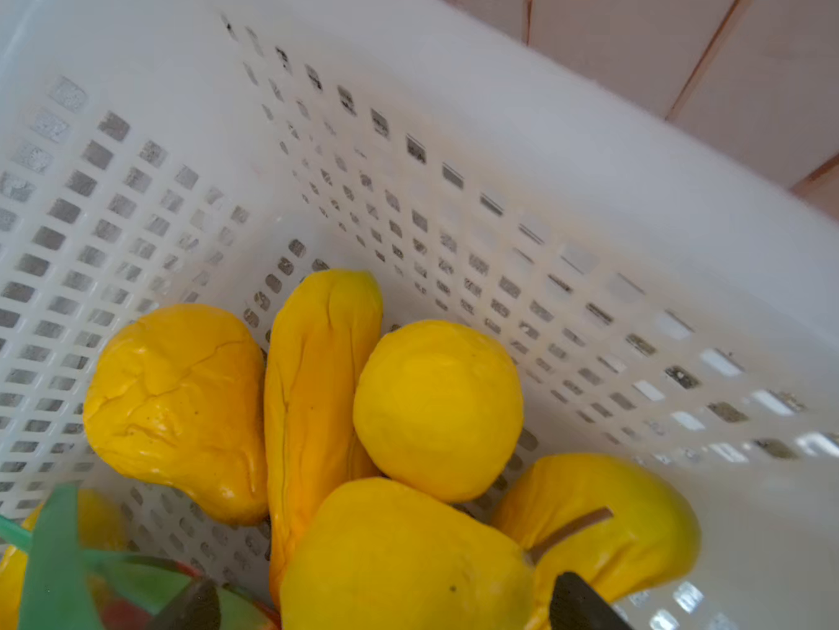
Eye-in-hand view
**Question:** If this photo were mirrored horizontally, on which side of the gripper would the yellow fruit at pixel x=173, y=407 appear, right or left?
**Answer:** right

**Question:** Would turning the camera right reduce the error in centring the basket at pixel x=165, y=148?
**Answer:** no

